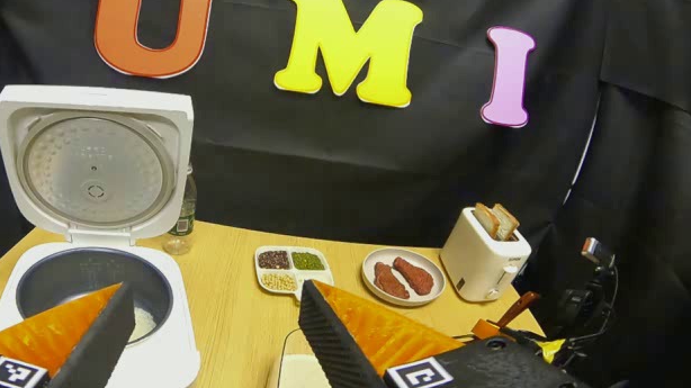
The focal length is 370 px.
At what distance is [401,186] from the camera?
35.97 inches

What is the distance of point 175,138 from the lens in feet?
1.15

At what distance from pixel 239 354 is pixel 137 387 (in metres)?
0.27

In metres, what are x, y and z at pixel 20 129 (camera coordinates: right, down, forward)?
(-0.334, -0.063, 0.256)

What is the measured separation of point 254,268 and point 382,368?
0.61m

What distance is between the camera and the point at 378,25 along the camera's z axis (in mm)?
739

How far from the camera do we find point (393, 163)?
34.73 inches

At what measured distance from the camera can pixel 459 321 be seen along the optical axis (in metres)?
0.68

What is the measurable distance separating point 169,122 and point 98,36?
52.1 cm

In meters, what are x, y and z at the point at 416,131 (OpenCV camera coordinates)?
(0.179, -0.164, 0.857)

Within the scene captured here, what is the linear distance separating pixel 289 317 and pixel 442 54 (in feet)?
2.36

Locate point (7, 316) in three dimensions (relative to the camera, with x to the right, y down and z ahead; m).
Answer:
(-0.331, 0.179, 0.236)

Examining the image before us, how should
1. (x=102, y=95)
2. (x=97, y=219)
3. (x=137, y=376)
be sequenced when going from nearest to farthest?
(x=137, y=376), (x=102, y=95), (x=97, y=219)

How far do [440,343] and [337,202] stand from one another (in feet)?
2.64

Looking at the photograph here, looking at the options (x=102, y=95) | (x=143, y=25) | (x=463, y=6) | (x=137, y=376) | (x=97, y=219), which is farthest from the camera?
(x=463, y=6)

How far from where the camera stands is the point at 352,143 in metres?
0.85

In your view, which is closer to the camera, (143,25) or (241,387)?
(241,387)

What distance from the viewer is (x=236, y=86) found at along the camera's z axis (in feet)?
2.38

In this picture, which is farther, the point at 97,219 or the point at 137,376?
the point at 97,219

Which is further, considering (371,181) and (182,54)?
(371,181)

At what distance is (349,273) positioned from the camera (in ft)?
2.39

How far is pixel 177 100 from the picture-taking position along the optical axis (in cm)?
34.1

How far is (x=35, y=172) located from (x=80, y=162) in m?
0.06
